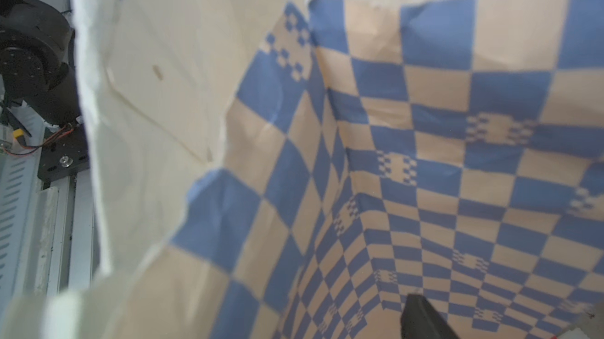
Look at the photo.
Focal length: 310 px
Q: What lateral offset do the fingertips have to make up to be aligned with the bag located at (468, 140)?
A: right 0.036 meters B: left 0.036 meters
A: A
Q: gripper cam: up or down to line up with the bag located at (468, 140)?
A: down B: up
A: B
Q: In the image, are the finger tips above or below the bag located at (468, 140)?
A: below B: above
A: A
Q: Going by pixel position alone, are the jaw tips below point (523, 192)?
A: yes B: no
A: A
